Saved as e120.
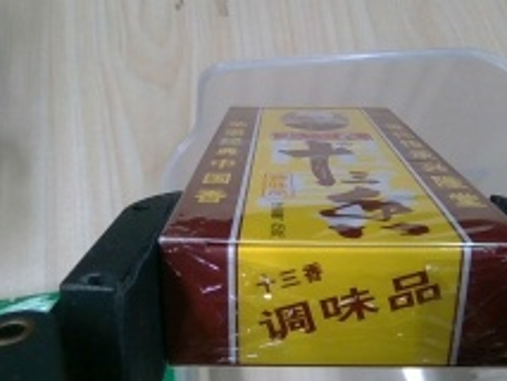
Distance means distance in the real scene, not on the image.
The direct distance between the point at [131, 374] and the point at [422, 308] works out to 4 centimeters.
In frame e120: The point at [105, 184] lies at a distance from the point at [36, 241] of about 4 centimeters.
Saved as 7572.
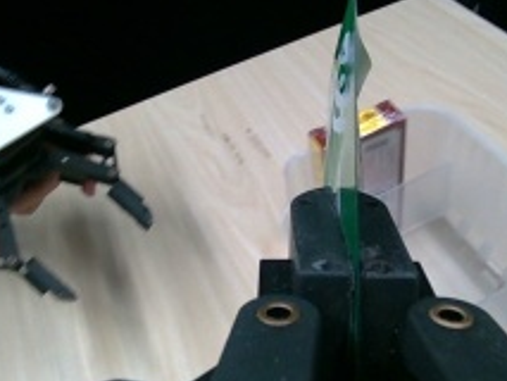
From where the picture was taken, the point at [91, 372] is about 39 centimeters away.
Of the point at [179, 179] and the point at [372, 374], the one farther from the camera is the point at [179, 179].
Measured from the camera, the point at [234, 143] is 52 centimeters away.
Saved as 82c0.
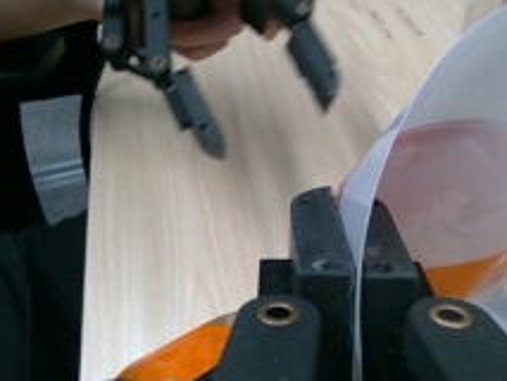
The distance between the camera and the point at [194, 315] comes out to 29 centimeters.
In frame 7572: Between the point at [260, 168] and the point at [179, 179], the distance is 8 centimeters.
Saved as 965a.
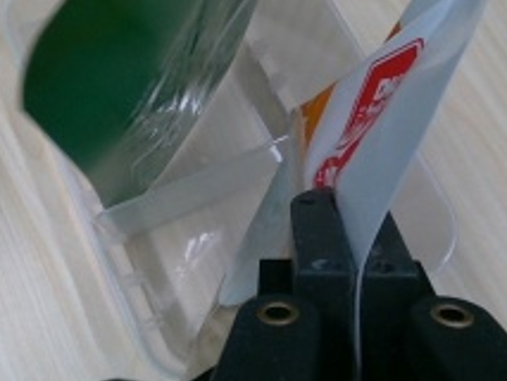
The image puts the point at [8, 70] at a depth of 32 centimeters.
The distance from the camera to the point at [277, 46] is 31 centimeters.
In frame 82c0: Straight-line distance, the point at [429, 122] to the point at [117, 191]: 29 centimeters.
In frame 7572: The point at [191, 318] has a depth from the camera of 40 centimeters.
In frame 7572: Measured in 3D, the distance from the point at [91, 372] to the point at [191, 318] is 8 centimeters.
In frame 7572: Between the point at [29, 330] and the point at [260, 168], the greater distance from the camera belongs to the point at [260, 168].
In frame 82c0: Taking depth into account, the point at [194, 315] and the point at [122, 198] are 11 centimeters apart.
